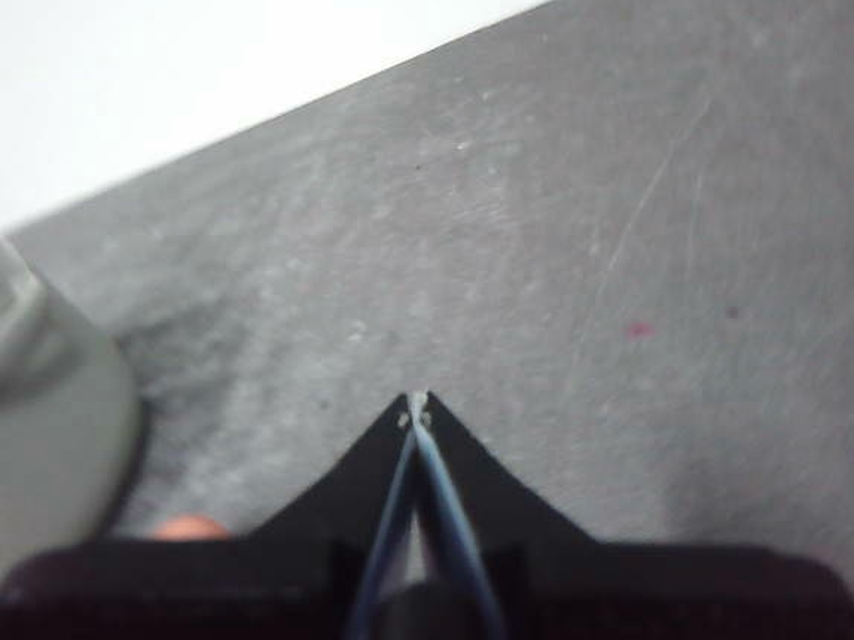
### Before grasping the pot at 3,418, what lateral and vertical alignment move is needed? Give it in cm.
left: 17.3 cm and down: 8.4 cm

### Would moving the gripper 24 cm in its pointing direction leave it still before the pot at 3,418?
no

